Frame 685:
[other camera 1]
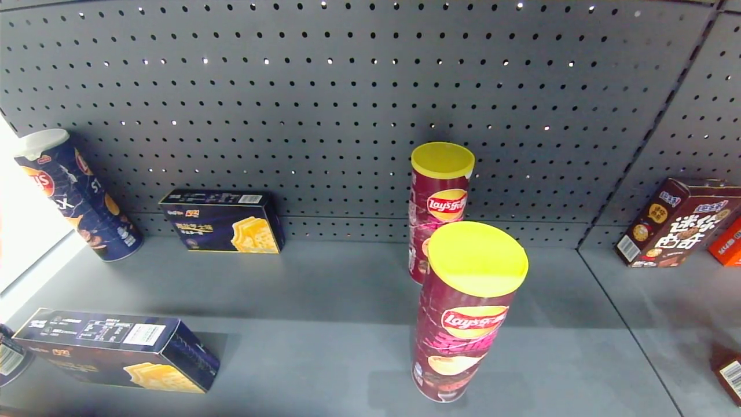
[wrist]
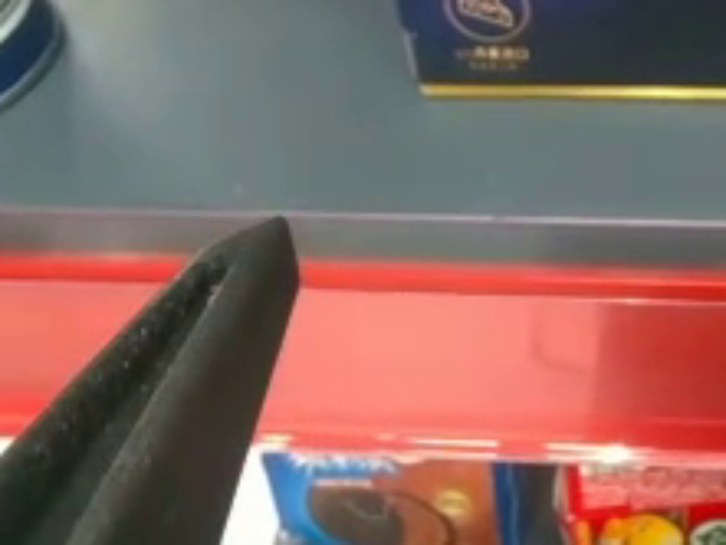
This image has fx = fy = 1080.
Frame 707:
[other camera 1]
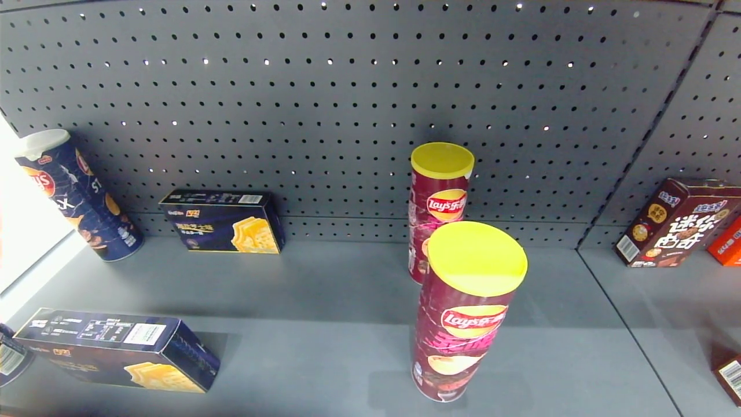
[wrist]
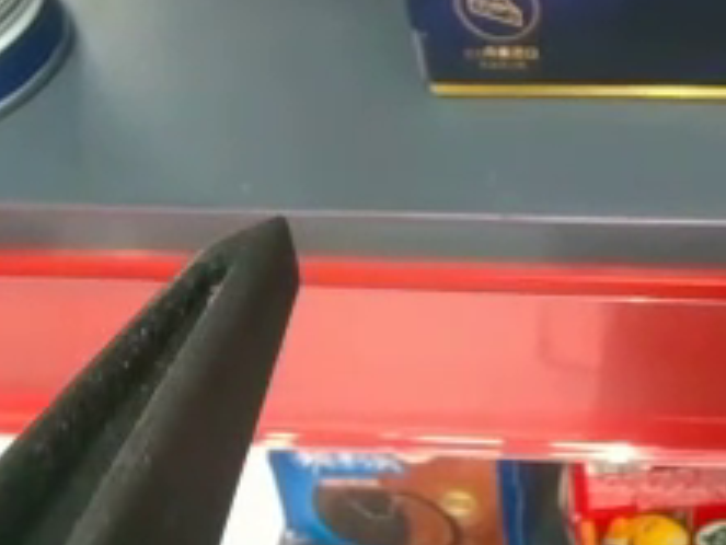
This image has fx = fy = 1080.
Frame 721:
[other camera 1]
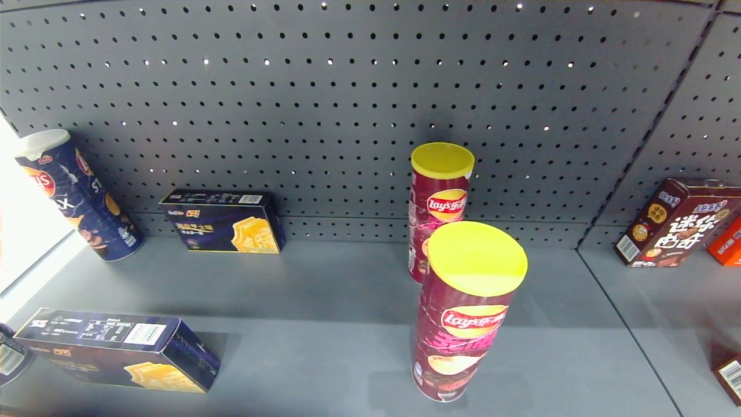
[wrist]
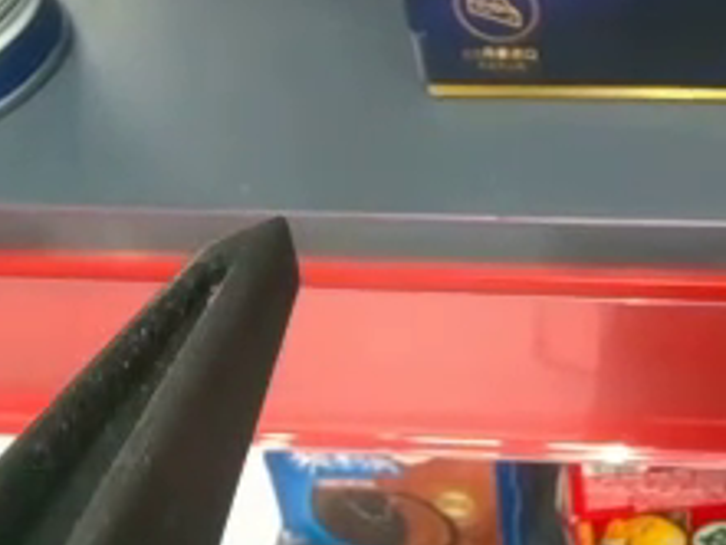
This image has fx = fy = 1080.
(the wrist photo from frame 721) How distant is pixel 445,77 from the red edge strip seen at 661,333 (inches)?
2.7
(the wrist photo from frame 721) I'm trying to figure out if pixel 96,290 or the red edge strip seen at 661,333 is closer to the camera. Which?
red edge strip seen at 661,333
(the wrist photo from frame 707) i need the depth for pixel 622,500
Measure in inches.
18.7
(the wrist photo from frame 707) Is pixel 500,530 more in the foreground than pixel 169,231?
No.
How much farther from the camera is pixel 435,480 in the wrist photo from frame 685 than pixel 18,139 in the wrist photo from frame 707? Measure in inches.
11.2
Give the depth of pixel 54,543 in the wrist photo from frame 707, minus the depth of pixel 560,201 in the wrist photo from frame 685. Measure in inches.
-4.0
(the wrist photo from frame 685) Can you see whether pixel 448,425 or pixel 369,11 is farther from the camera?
pixel 369,11
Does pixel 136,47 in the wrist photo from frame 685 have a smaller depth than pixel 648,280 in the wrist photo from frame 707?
No.
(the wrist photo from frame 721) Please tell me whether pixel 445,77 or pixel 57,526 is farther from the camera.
pixel 445,77
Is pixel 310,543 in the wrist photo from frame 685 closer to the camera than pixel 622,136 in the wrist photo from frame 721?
No.
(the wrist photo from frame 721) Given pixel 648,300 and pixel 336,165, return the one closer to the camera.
pixel 648,300
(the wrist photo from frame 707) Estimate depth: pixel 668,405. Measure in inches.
7.3
